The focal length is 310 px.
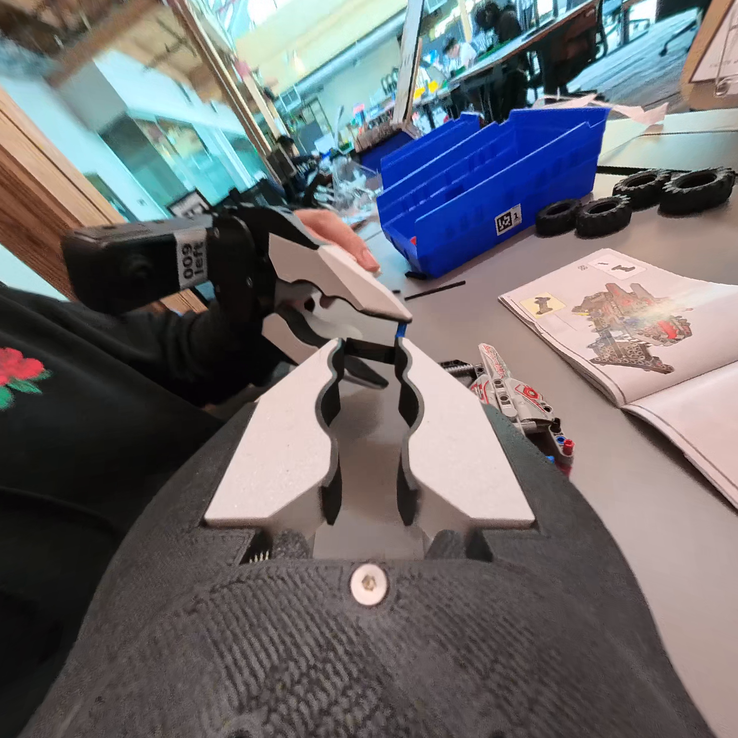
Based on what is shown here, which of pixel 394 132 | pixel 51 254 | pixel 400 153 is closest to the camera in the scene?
pixel 51 254

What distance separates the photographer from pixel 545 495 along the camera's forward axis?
0.222ft

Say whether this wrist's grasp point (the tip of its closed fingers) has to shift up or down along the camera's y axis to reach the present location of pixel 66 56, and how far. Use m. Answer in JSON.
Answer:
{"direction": "up", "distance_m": 3.546}

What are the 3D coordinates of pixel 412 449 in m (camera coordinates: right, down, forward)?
(0.011, 0.020, 0.078)

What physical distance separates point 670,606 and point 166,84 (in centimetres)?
716.8

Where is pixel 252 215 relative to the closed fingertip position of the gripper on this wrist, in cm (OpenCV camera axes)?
(-7.4, -8.2, 4.3)

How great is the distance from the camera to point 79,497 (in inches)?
9.92

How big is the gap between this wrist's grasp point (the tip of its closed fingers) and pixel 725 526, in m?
0.208

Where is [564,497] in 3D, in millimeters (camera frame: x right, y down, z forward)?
(43, 28, 67)

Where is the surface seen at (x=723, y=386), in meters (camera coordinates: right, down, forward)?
(0.223, 0.011, 0.195)

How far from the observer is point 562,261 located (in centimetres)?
37.9

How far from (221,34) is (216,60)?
105.3 centimetres

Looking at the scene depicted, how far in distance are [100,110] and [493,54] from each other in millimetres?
4649

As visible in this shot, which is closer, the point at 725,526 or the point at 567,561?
the point at 567,561

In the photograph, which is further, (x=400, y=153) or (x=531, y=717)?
(x=400, y=153)

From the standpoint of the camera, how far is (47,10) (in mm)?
3184

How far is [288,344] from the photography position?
0.707 ft

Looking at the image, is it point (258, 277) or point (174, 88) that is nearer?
point (258, 277)

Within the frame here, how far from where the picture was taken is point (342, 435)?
0.339 meters

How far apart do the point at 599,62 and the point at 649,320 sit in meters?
6.062

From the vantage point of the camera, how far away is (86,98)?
3.755m

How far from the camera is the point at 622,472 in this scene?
19.8cm

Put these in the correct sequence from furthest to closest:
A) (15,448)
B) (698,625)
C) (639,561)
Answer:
1. (15,448)
2. (639,561)
3. (698,625)

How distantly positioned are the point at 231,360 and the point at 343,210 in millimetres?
863

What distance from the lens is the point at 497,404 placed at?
21.0cm

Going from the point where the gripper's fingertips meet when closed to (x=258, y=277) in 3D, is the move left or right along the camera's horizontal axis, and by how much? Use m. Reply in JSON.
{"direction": "left", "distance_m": 0.075}

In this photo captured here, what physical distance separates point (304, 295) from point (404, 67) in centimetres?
147.2
